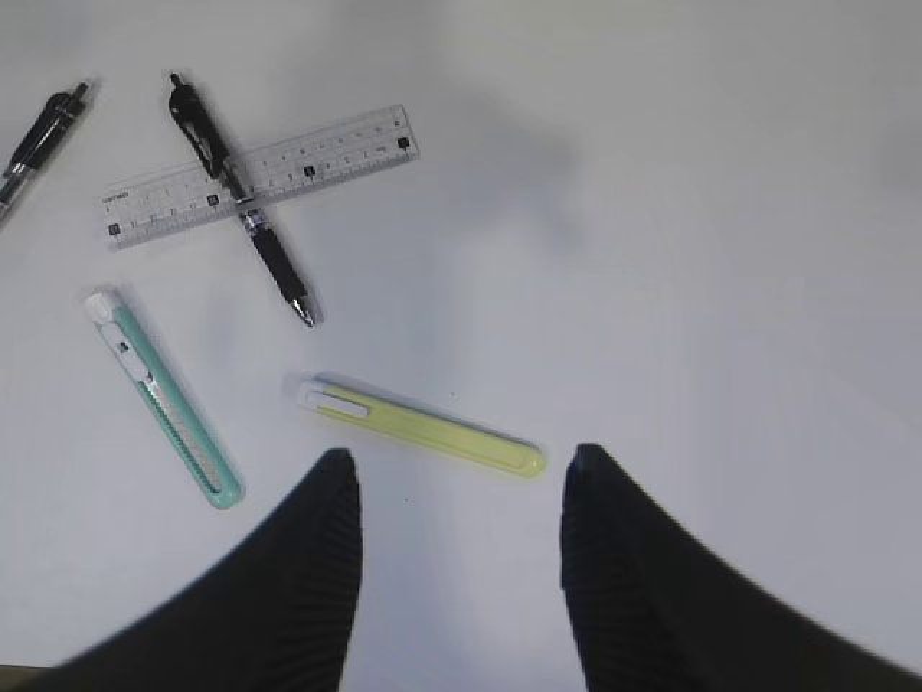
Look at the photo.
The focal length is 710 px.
How far left or right should I steer the arm to line up with the ruler? Report lengths in m. 0.141 m to the left.
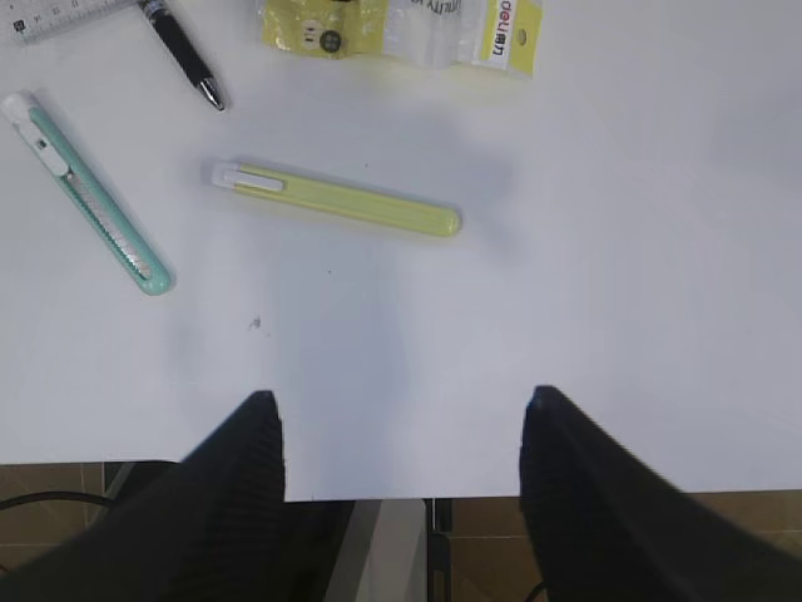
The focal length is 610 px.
How far left or right should I steer the arm to line up with the black pen? Report lengths in m. 0.095 m to the left.
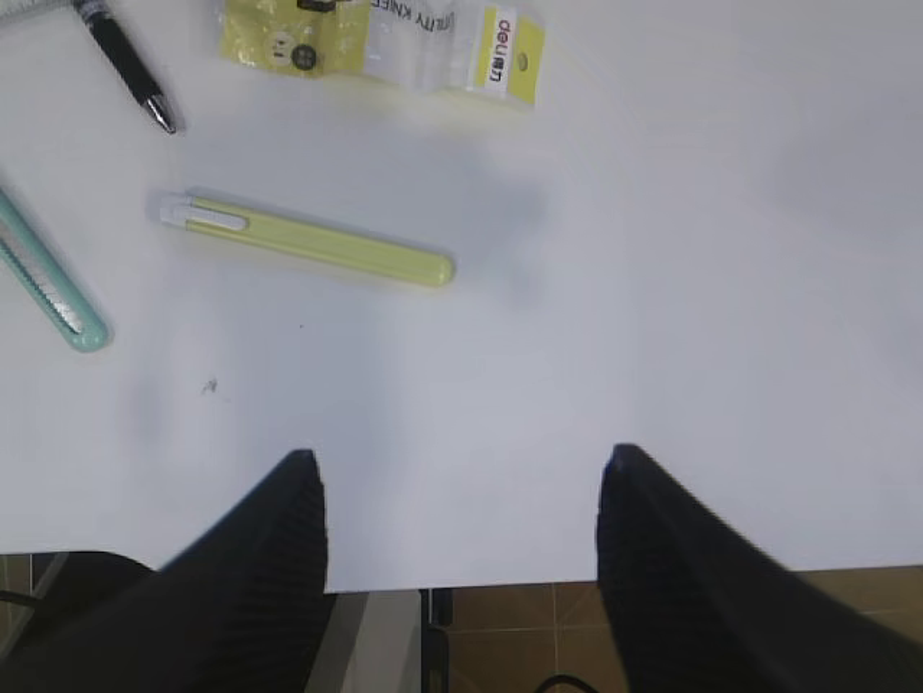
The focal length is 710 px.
How far left or right should I steer the arm to line up with the black pen? Report lengths in m. 0.142 m to the left.
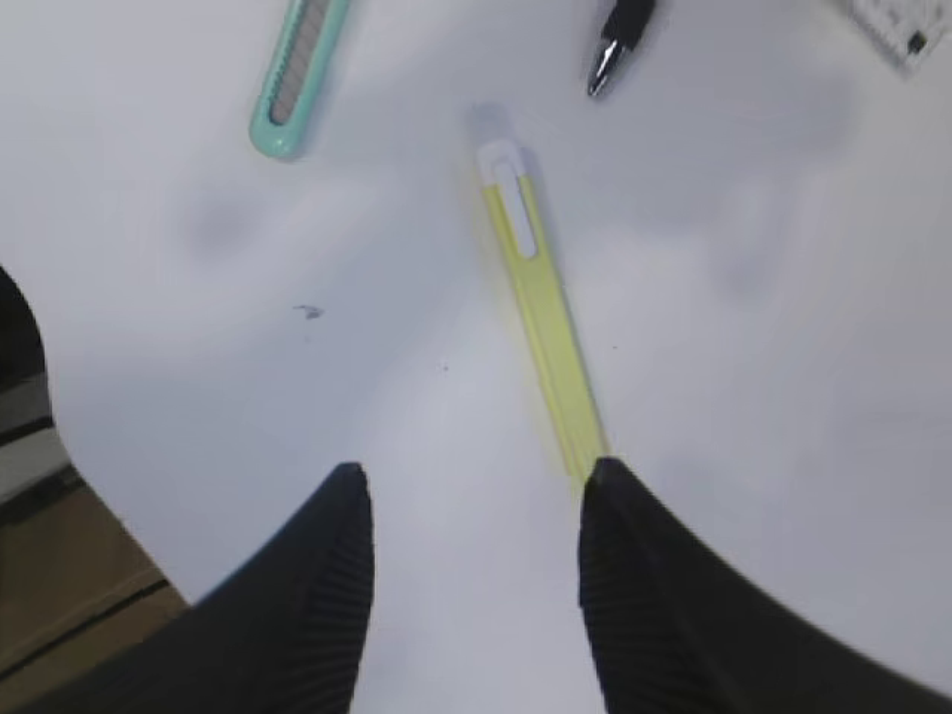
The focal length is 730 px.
How far left or right should I steer the arm to line up with the yellow pen located at (507, 192)? Report lengths in m. 0.013 m to the right.
